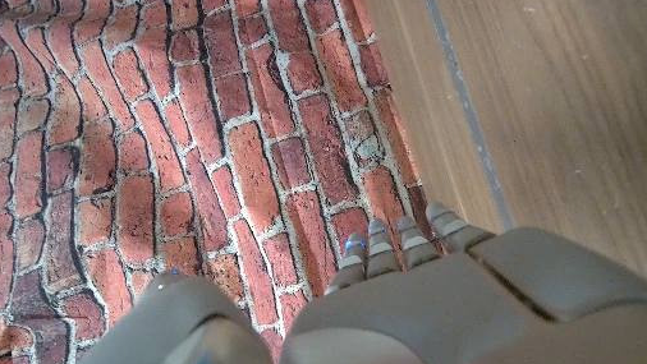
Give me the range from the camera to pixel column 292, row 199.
around 19.2 inches
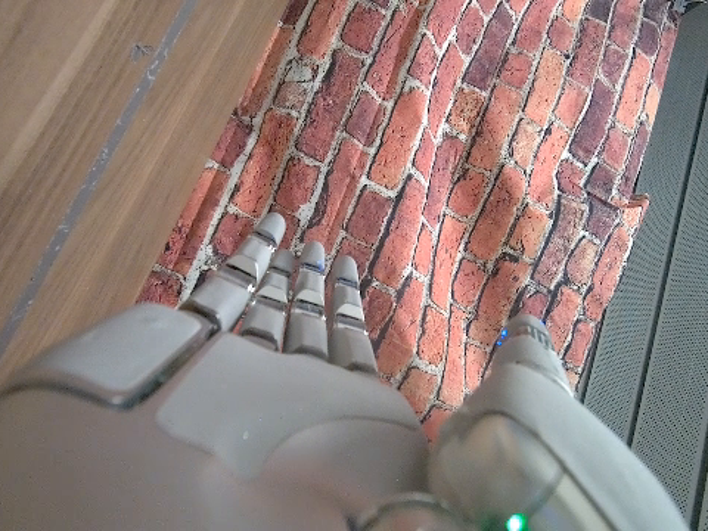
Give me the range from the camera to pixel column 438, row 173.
around 26.4 inches
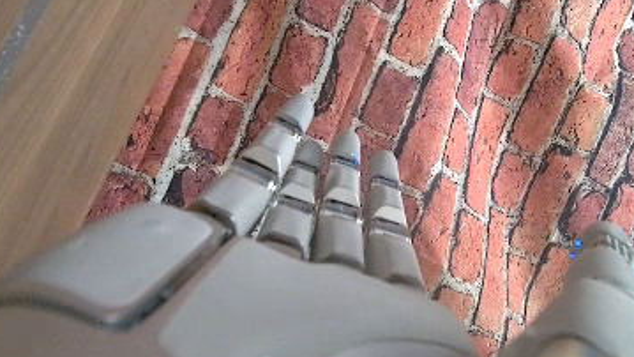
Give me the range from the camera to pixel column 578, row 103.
around 22.4 inches
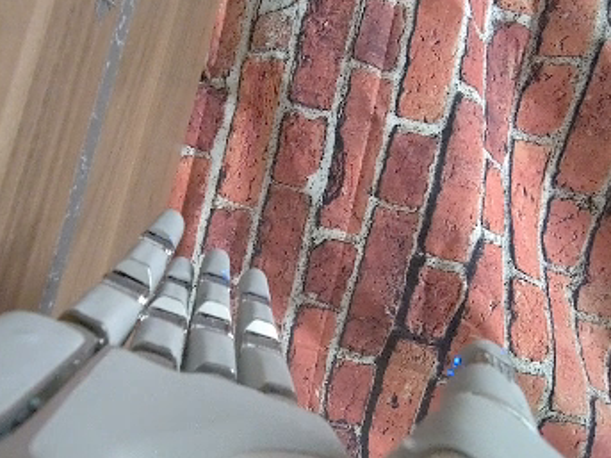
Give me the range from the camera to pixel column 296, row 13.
around 21.3 inches
